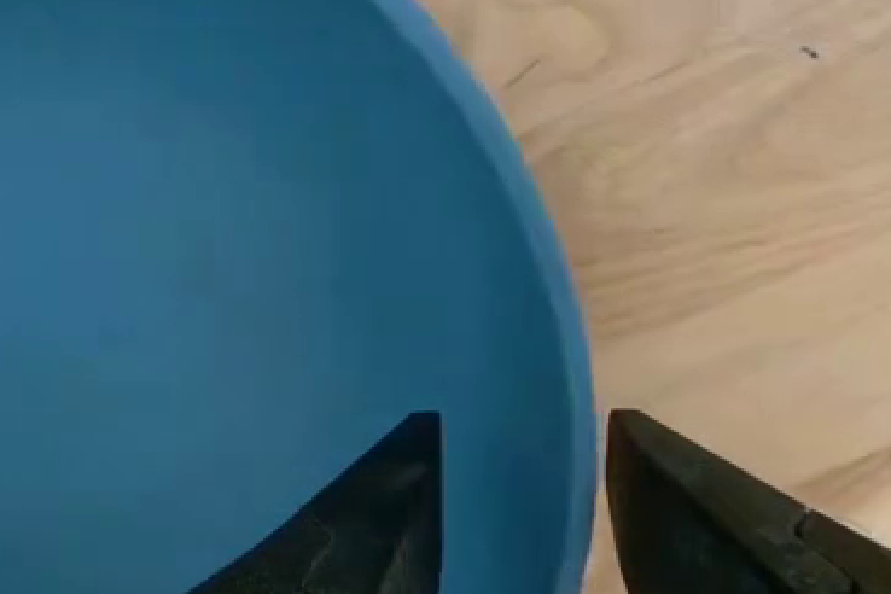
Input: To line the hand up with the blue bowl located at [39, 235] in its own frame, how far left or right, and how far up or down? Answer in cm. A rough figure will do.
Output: left by 9cm, up by 2cm
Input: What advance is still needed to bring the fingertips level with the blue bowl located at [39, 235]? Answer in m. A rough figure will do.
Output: roughly 0.04m
